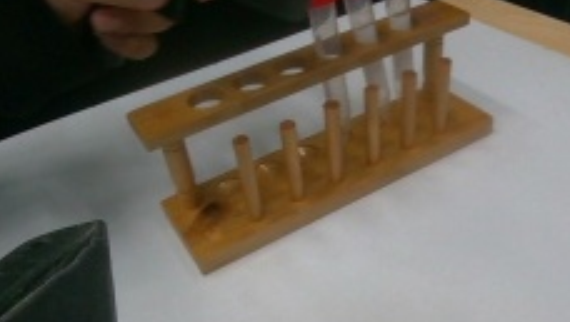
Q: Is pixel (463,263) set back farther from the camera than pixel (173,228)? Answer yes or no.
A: no
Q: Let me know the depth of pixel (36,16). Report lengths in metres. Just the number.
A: 0.313
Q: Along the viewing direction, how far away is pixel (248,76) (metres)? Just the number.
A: 0.349
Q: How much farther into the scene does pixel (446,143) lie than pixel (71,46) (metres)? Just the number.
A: 0.058
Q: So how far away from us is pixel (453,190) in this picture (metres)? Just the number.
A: 0.361
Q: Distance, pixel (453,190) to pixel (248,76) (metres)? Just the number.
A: 0.155
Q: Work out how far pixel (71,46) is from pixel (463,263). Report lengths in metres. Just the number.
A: 0.259
